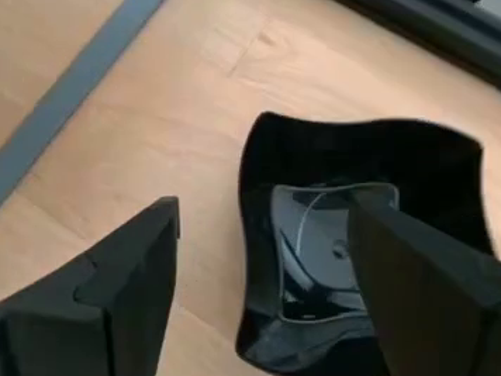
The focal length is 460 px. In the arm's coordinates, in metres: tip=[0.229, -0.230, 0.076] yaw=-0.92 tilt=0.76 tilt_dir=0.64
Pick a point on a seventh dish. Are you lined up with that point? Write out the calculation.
Seventh dish: at (327, 233)
Where the gripper would land if it went straight down: (241, 257)
Offset right in the picture ≈ 0.033 m
Offset up in the picture ≈ 0.009 m
Picture right, in the arm's axes = (cos(yaw), sin(yaw)) = (cos(-0.92), sin(-0.92)) = (0.606, -0.796)
Picture up, in the arm's axes = (-sin(yaw), cos(yaw)) = (0.796, 0.606)
Move = offset right · picture right + offset up · picture up = 0.033 · (0.606, -0.796) + 0.009 · (0.796, 0.606) = (0.027, -0.021) m
Goal = tip + move = (0.229, -0.230) + (0.027, -0.021) = (0.256, -0.251) m
Distance to move = √(0.027² + (-0.021)²) = 0.034 m
Lined up (within 0.02 m)? 0.034 ≥ 0.02, so no
